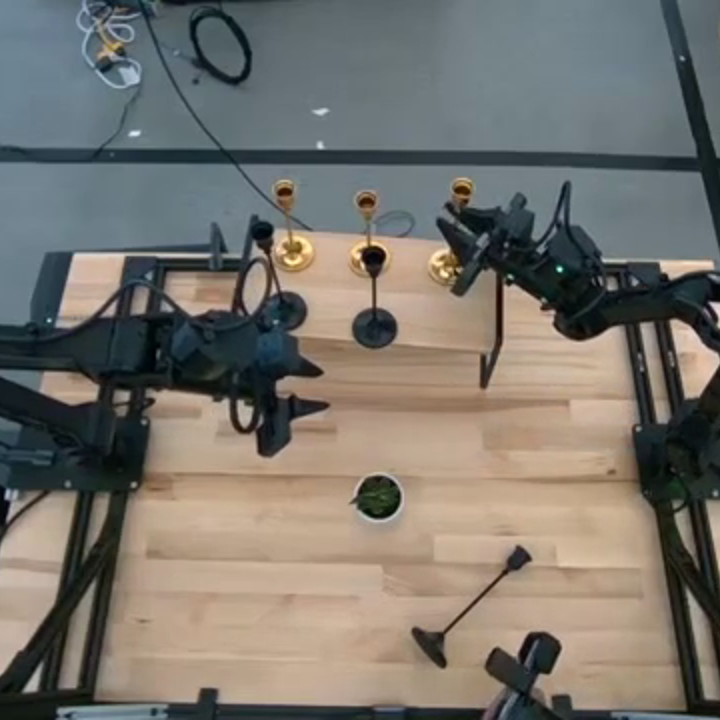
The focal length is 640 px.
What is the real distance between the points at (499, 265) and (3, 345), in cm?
63.1
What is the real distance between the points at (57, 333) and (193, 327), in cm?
15.8
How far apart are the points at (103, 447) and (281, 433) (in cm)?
34.1
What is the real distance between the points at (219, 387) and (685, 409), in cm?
65.1
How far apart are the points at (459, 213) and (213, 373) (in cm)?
46.1
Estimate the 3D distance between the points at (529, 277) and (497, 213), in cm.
10.8
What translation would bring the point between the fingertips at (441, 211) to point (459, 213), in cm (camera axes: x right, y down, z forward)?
2.7, 0.2, 0.6
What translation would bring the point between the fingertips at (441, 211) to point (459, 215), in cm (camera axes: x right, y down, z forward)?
2.8, 0.4, 1.0
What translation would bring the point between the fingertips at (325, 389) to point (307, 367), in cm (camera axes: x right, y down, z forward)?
-2.3, -2.9, -0.8
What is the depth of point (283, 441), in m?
0.725
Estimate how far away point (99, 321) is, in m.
0.677
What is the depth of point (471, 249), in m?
0.891
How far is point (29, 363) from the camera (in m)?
0.669
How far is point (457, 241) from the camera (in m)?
0.927
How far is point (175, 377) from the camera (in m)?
0.703
